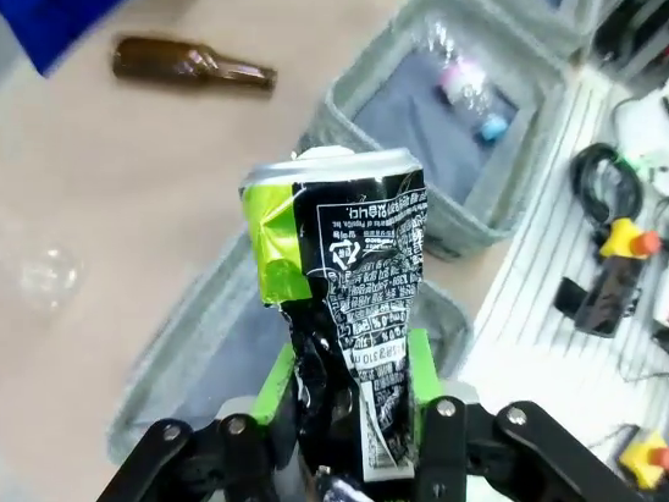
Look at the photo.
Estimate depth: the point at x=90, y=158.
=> 43.9 cm
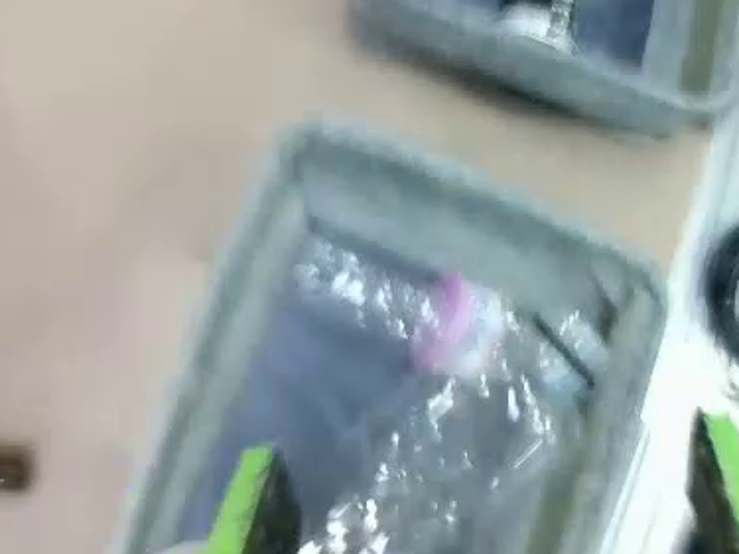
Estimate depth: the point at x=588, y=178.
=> 43.6 cm
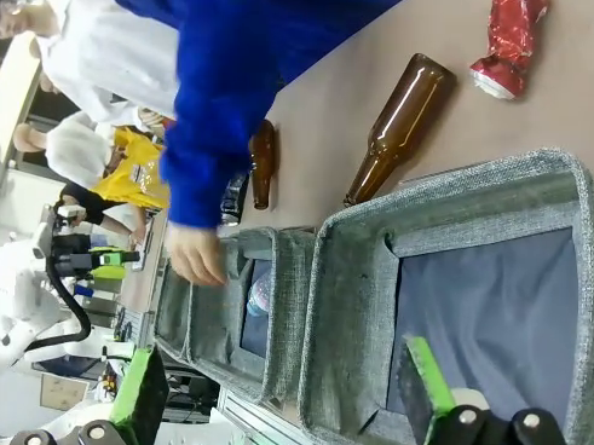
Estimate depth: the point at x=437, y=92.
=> 43.3 cm
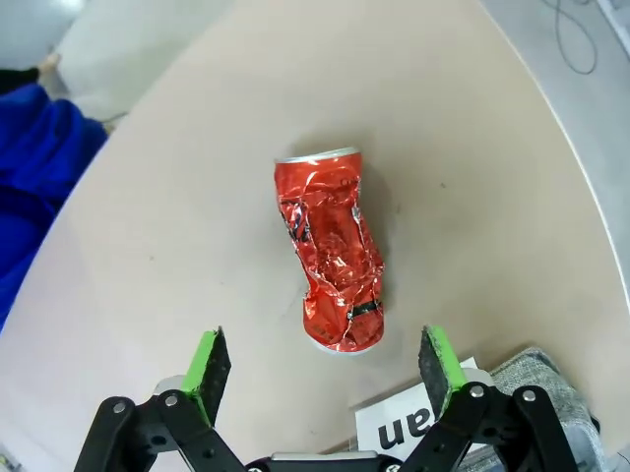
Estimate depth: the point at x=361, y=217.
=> 19.9 cm
